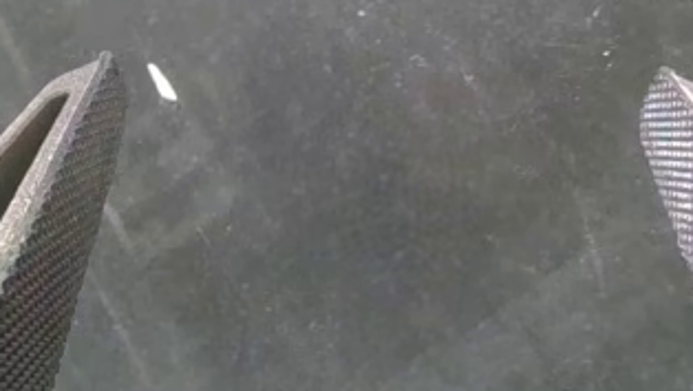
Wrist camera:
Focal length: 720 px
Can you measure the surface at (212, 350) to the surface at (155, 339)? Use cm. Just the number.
2.2
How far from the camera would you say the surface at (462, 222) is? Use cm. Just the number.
23.5
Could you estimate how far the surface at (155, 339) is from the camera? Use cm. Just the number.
26.0
